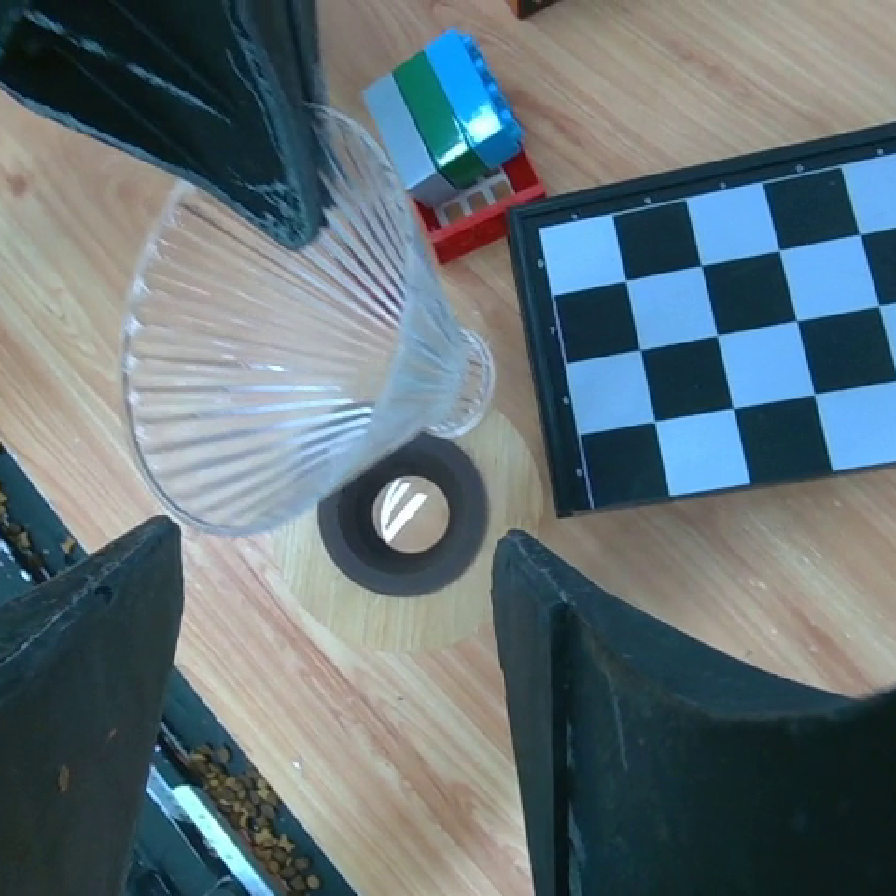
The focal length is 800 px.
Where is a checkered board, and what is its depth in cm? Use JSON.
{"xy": [850, 303], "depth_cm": 36.7}
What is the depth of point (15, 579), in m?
0.479
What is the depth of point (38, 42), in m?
0.158
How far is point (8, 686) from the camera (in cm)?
7.8
